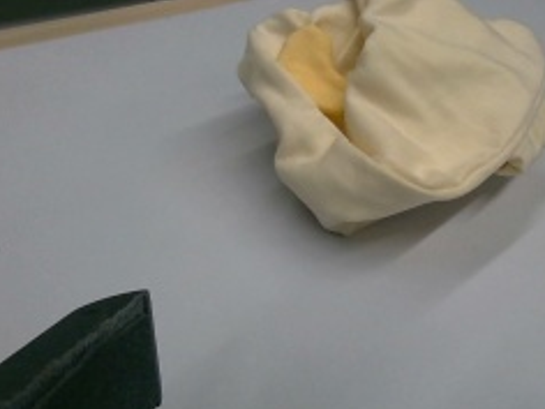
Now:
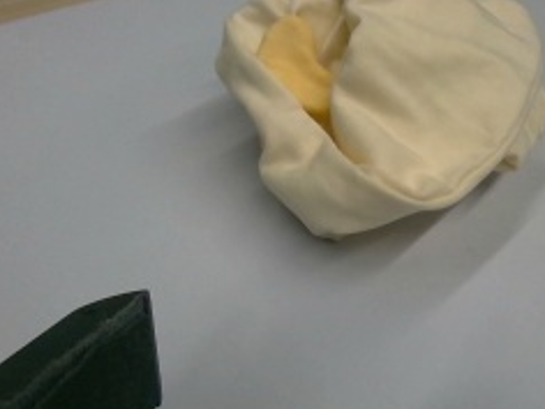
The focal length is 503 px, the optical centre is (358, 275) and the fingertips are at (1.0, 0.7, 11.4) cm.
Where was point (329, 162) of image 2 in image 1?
[341, 153]
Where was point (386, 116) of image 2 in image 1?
[397, 116]
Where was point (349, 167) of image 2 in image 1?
[360, 156]
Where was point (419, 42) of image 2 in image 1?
[429, 50]
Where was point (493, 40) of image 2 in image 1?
[500, 53]
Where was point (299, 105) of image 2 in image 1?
[315, 105]
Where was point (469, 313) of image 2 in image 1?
[475, 305]
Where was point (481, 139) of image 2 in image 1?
[487, 140]
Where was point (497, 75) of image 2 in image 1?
[503, 83]
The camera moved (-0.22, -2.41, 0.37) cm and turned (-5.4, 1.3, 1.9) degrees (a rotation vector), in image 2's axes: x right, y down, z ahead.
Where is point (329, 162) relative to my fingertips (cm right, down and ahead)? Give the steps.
Match in image 1: (341, 153)
Lens distortion: small
Corrected for the turn = (341, 153) rotated by (5.4, -1.3, -1.9) degrees = (324, 102)
Parallax in y = 102 - 162 = -60 px
Pixels from centre = 102 - 275 = -173 px
Depth = (focal length × move down - pixels from centre × move ahead) / parallax = (503 × (-2.41) - (-173) × 0.37) / (-60) = (-1212.23 - (-64.01)) / (-60) = -1148.22 / (-60) = 19.1 cm
Right of the camera = (x - centre x) × depth / focal length = (329 - 358) × 19.1 / 503 = -1.1 cm
Down from the camera = (y - centre y) × depth / focal length = (162 - 275) × 19.1 / 503 = -4.3 cm
Offset = (right, down, depth) - fingertips = (-1.1, -4.3, 19.1) - (1.0, 0.7, 11.4) = (-2.1, -5.0, 7.7) cm
Between the fingers? no
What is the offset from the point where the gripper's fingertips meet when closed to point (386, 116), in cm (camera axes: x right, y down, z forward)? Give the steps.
Match in image 1: (397, 116)
Lens distortion: small
Corrected for the turn = (397, 116) rotated by (5.4, -1.3, -1.9) degrees = (380, 61)
Parallax in y = 61 - 116 = -55 px
Pixels from centre = 61 - 275 = -214 px
Depth = (focal length × move down - pixels from centre × move ahead) / parallax = (503 × (-2.41) - (-214) × 0.37) / (-55) = (-1212.23 - (-79.18)) / (-55) = -1133.05 / (-55) = 20.6 cm
Right of the camera = (x - centre x) × depth / focal length = (386 - 358) × 20.6 / 503 = 1.1 cm
Down from the camera = (y - centre y) × depth / focal length = (116 - 275) × 20.6 / 503 = -6.5 cm
Offset = (right, down, depth) - fingertips = (1.1, -6.5, 20.6) - (1.0, 0.7, 11.4) = (0.1, -7.2, 9.2) cm
Between the fingers? no
